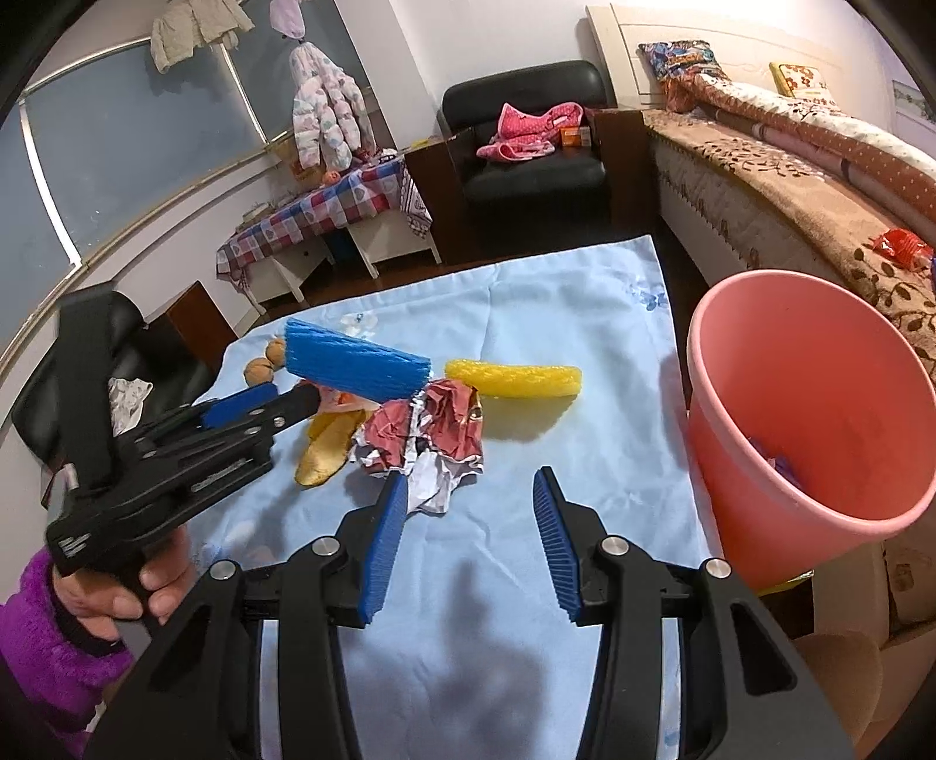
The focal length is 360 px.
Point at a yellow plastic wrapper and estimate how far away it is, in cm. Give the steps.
Location: (505, 381)
Edges: (446, 376), (581, 384)
Size in the image = √((581 - 446)² + (384 - 376)²) = 135 px
Actual size ≈ 8.0 cm
Depth = focal length · actual size / size in the image = 360 · 8.0 / 135 = 21.3 cm
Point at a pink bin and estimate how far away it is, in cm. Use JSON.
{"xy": [761, 355], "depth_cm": 24.3}
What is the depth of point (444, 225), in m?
1.375
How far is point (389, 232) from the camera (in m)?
1.503
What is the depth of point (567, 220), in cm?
123.4
